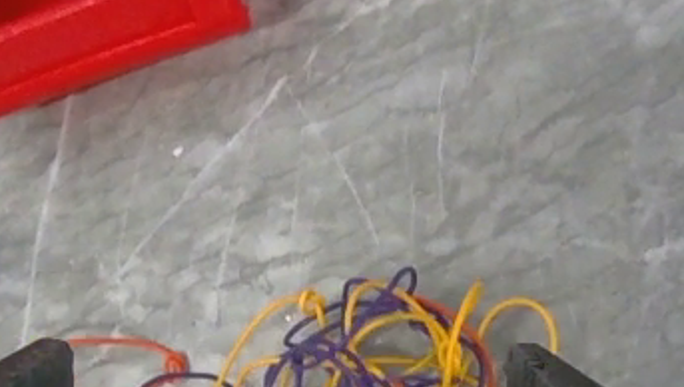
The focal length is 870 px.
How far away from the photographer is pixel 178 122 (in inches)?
12.39

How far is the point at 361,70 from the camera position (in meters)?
0.301

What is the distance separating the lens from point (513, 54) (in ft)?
0.949

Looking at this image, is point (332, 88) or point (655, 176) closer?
point (655, 176)

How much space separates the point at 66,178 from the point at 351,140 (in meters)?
0.110

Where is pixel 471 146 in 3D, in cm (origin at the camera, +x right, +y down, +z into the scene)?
(4.2, -1.5, 28.7)

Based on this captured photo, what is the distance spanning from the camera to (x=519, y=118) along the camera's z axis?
0.933ft

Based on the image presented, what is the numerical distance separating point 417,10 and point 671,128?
9.1 cm

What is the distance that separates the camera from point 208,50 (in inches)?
12.48

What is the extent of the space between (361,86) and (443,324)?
0.085 meters

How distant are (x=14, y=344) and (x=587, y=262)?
205mm

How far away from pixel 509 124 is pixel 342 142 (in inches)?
2.21

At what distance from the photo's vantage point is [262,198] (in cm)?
30.1

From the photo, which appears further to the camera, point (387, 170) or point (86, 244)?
point (86, 244)

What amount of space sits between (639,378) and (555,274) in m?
0.040

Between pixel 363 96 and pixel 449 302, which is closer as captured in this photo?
pixel 449 302

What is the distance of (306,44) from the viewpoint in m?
0.308

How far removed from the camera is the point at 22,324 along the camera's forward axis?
31.5 cm

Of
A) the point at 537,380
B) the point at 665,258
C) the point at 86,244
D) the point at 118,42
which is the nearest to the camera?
the point at 537,380

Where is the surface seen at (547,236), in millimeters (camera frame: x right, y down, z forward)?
(65, 14, 275)

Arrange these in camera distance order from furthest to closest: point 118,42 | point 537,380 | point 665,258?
point 118,42 → point 665,258 → point 537,380

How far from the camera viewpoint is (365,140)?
29.6 centimetres

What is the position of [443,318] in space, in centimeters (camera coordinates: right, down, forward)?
(3.3, 4.0, 27.8)
